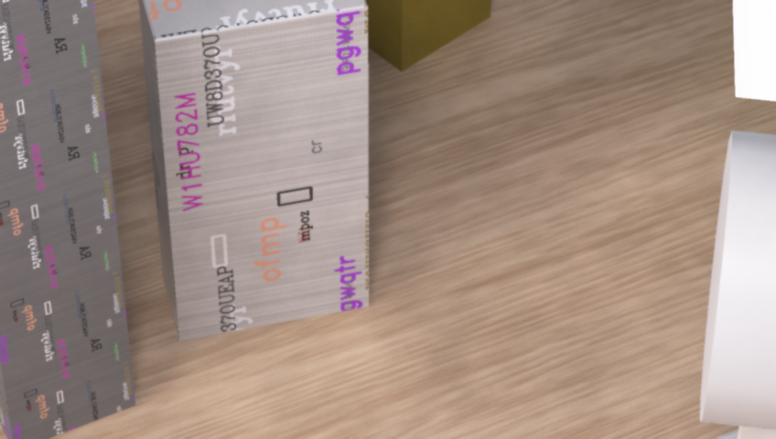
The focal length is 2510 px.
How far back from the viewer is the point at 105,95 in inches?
48.73

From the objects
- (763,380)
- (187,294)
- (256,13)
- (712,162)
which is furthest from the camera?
(712,162)

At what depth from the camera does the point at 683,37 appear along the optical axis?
127.0cm

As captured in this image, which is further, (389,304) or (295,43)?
(389,304)

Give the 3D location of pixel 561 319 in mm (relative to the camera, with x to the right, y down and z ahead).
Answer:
(78, 45, 1133)

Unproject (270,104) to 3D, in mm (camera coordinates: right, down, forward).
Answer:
(-48, -47, 1035)

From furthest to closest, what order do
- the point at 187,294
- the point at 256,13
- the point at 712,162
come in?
1. the point at 712,162
2. the point at 187,294
3. the point at 256,13

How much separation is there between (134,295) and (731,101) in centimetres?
31.4

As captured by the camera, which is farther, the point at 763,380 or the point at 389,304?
the point at 389,304

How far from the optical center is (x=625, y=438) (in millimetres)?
1084

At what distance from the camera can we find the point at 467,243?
1167mm

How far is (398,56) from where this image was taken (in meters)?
1.25

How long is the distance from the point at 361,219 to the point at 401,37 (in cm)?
16.6

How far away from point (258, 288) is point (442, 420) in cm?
10.1

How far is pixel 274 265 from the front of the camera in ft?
3.62

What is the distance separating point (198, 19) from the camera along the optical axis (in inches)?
39.55

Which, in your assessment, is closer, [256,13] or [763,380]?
[763,380]

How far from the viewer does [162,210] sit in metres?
1.09

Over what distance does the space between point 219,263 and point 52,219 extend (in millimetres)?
116

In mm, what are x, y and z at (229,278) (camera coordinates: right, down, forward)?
(-70, 26, 1102)

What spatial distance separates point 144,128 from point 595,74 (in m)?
0.23

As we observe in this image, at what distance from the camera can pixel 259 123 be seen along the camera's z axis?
104.1cm

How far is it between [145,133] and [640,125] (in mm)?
240
